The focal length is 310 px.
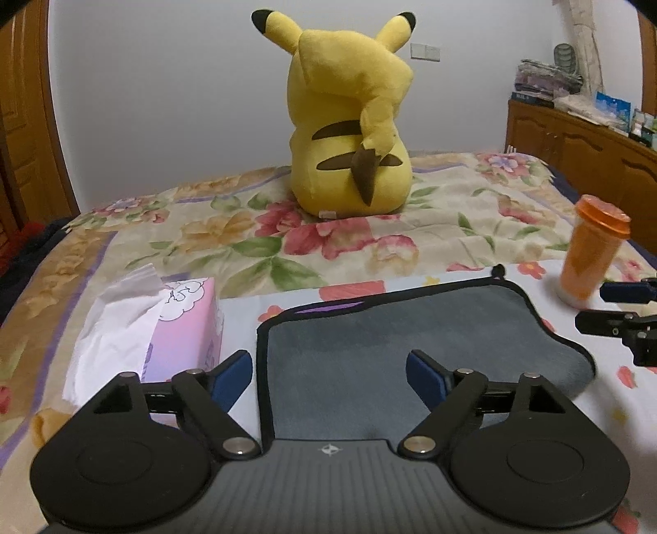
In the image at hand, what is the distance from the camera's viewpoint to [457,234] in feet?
1.605

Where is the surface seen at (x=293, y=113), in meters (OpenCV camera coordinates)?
(-0.074, -0.330, 0.521)

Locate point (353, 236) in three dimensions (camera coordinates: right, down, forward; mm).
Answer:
(35, -77, 487)

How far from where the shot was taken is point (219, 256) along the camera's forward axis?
46.1 cm

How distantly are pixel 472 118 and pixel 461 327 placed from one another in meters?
1.674

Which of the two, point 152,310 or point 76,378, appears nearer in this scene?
point 76,378

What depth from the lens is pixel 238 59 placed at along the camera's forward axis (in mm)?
1068

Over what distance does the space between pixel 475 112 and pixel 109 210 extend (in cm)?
179.7

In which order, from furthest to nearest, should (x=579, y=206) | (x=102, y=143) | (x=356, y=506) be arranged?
(x=102, y=143) → (x=579, y=206) → (x=356, y=506)

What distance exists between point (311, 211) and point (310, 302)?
26.1cm

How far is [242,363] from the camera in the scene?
127 millimetres

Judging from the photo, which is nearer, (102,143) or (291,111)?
(291,111)

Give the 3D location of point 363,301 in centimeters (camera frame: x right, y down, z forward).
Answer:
(3.4, 1.8, 32.6)

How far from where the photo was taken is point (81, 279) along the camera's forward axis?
38.5 centimetres

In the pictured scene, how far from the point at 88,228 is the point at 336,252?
1.830 ft

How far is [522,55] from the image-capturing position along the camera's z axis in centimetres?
116.8

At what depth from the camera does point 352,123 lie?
0.461 meters

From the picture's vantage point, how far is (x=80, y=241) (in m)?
0.470

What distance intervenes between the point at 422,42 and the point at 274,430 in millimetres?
1714

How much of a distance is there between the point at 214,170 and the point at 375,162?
118.4 cm

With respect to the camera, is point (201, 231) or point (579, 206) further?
point (201, 231)

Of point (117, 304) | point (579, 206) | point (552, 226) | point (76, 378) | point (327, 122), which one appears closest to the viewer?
point (76, 378)

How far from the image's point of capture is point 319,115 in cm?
47.6
